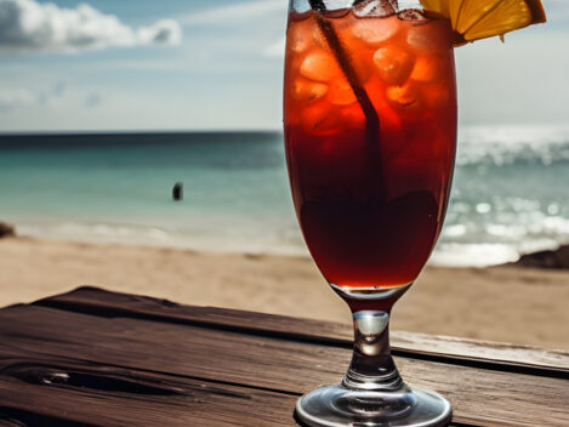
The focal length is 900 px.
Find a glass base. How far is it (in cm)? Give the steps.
Location: (373, 411)
Edges: (294, 410), (453, 414)
Size in pixels = √((453 - 294)² + (414 - 410)²) = 159 px
True size ≈ 6.2 cm
Depth = focal length × true size / size in pixels = 900 × 6.2 / 159 = 35.1 cm
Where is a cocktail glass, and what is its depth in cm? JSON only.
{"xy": [370, 177], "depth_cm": 38.9}
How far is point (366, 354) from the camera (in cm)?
37.5
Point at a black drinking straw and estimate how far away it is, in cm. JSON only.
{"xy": [326, 35], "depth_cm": 40.2}
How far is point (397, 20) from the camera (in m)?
0.406
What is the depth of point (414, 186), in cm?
39.7
